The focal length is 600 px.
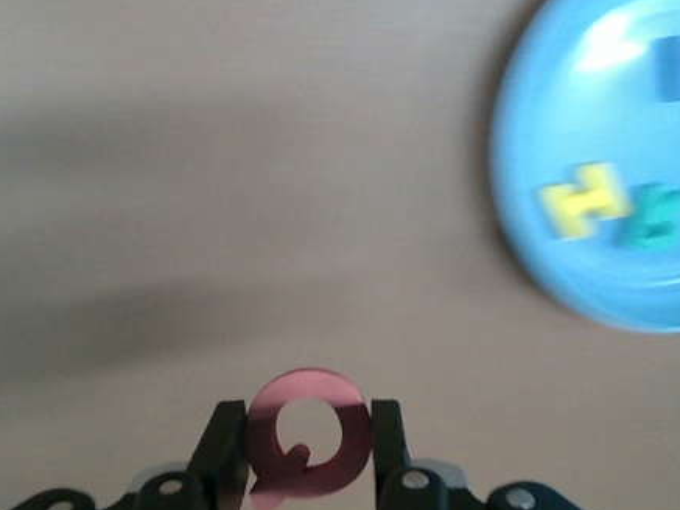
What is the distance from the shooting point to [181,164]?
278mm

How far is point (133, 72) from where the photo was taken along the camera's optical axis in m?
0.26

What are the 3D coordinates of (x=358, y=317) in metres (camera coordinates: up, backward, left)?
(-0.032, -0.310, -0.010)

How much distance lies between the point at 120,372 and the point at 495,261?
0.645ft

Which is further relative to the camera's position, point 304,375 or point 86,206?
point 86,206

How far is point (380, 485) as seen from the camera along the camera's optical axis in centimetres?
12.6

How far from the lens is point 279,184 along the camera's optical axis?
11.26 inches

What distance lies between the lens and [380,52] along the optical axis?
0.27 meters

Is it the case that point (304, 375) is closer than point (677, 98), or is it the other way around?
point (304, 375)

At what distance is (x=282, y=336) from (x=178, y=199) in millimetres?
86

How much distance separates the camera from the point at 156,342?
0.30 m

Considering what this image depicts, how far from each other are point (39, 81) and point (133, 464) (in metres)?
0.20

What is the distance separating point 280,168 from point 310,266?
2.00 inches

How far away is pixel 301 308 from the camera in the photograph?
305 millimetres

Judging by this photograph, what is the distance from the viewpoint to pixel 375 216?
296mm

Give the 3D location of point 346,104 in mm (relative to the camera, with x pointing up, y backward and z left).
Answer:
(71, -278, -3)

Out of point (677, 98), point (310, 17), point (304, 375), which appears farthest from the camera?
point (677, 98)

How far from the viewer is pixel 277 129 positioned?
0.28 meters

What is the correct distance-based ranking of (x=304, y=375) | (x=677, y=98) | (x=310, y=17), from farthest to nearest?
(x=677, y=98) > (x=310, y=17) > (x=304, y=375)

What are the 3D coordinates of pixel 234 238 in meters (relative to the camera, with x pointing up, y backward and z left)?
(0.008, -0.291, 0.051)

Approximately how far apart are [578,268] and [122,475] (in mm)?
257

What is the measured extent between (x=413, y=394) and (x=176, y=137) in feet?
0.59
